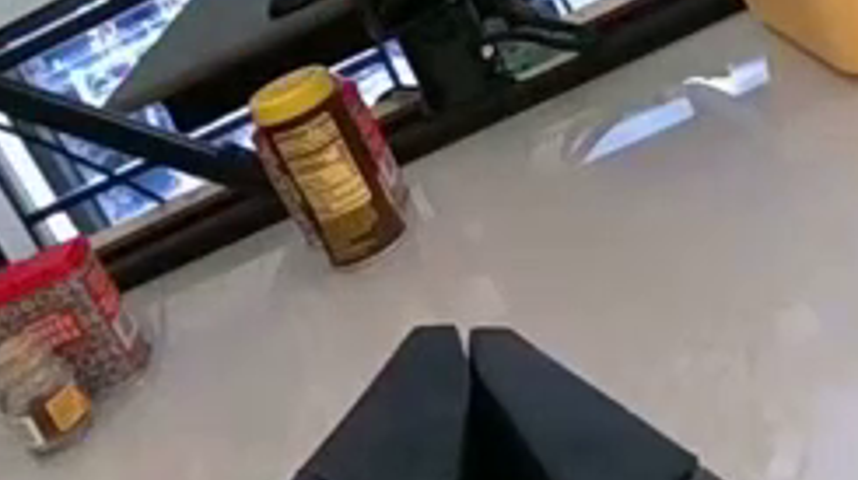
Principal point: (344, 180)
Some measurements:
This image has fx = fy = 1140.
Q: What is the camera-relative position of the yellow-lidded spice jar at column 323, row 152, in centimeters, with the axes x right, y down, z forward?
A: (-1.9, -1.4, 62.7)
